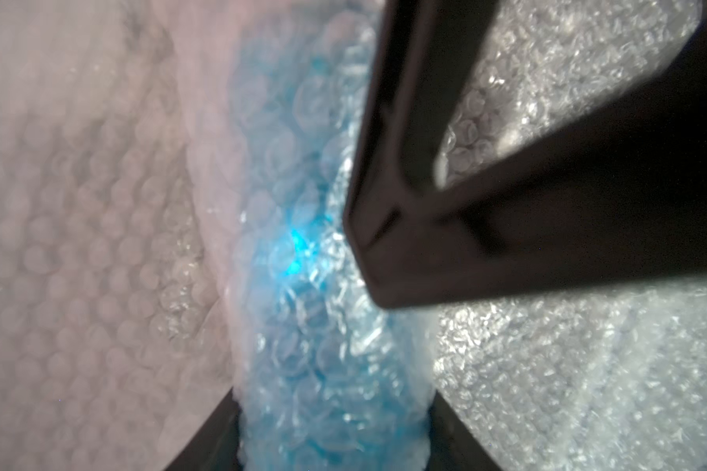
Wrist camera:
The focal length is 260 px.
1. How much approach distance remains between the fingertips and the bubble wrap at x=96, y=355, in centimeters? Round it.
1 centimeter in the pointing direction.
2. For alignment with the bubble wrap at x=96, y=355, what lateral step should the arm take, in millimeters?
Roughly 93 millimeters left.
